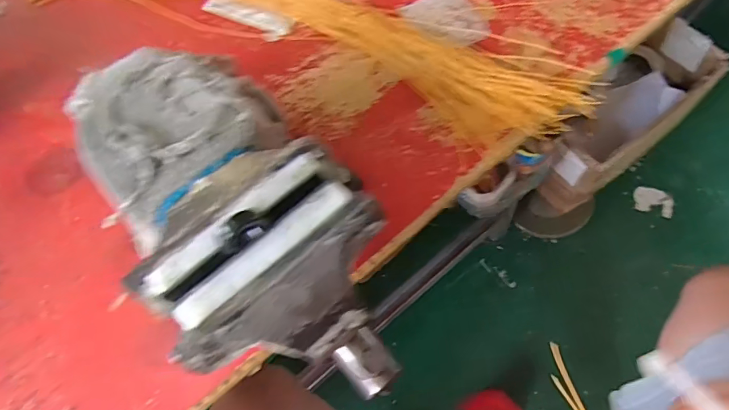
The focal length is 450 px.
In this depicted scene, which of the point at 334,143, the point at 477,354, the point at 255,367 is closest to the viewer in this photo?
the point at 255,367

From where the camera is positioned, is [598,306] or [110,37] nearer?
[110,37]

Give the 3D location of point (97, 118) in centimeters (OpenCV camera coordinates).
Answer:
(-13.6, -4.5, 25.5)

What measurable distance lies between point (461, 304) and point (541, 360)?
8.29 inches

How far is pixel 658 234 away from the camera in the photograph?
3.441 ft

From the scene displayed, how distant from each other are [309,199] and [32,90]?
0.36m

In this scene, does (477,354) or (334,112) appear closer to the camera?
(334,112)

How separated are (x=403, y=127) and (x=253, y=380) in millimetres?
311

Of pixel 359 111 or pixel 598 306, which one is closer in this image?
pixel 359 111

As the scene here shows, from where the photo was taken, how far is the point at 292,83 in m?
0.39

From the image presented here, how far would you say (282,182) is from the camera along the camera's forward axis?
20.3 centimetres

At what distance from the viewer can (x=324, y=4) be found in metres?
0.41

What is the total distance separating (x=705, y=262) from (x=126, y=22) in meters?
1.21

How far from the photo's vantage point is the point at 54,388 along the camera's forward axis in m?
0.32

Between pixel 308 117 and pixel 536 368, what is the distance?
82.9cm

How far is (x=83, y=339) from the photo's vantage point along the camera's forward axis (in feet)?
1.10

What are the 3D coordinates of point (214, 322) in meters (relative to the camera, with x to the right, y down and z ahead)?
(-0.058, 0.047, 0.188)

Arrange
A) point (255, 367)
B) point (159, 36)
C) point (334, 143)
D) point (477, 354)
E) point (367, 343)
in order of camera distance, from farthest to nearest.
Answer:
point (477, 354)
point (159, 36)
point (334, 143)
point (255, 367)
point (367, 343)

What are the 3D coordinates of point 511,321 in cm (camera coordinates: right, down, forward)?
(33.6, 26.3, 99.1)

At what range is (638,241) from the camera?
104.4 centimetres

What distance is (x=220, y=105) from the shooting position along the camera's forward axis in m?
0.24

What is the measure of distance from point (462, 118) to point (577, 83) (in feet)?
0.31

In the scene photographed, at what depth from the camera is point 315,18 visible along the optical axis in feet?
1.35
